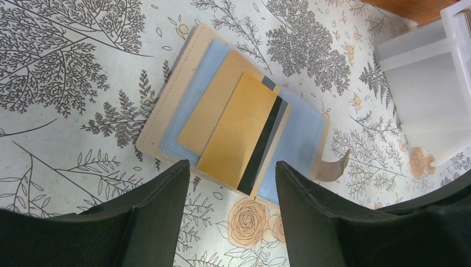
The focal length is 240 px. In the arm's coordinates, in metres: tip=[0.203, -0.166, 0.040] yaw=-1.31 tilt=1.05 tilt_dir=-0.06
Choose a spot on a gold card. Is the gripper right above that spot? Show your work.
Gold card: at (228, 152)
Where the gripper would land: (214, 165)
Offset right in the image ≈ 0.011 m
Offset up in the image ≈ 0.009 m
Image right, in the arm's axes = (cos(yaw), sin(yaw)) = (cos(-1.31), sin(-1.31)) = (0.258, -0.966)
Image up, in the arm's axes = (-sin(yaw), cos(yaw)) = (0.966, 0.258)
Move = offset right × image right + offset up × image up = 0.011 × (0.258, -0.966) + 0.009 × (0.966, 0.258) = (0.012, -0.008) m
Goal = tip + move = (0.203, -0.166) + (0.012, -0.008) = (0.215, -0.174) m
Distance to move = √(0.012² + (-0.008)²) = 0.014 m
Lined up (within 0.02 m)? 0.014 < 0.02, so yes
